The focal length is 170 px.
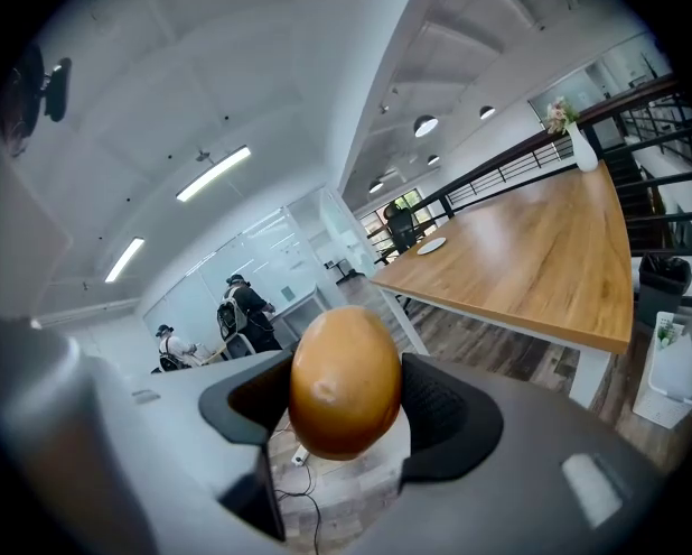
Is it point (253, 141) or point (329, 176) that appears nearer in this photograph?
point (253, 141)

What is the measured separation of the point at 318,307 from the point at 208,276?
235.8cm

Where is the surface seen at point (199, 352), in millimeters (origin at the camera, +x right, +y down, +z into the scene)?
(-2660, 1395, 2376)

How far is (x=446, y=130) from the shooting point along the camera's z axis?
4201 millimetres

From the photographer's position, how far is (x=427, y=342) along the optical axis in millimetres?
1249

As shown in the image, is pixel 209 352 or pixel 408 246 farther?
pixel 209 352

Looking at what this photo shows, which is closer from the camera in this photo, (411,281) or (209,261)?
(411,281)

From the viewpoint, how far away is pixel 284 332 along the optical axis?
3.172 metres

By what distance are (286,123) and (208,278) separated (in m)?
3.261

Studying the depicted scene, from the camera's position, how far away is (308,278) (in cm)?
323.3

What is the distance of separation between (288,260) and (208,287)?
176.5 centimetres

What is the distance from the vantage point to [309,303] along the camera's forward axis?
332.9cm

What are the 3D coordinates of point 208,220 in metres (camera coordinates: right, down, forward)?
(-2.790, -1.138, 2.760)

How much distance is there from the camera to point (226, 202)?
9.173ft

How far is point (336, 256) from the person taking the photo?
20.195ft

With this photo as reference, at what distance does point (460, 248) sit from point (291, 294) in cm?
287.9

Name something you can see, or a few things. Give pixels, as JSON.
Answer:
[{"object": "plate", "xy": [430, 244]}]

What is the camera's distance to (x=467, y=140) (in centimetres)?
390.8
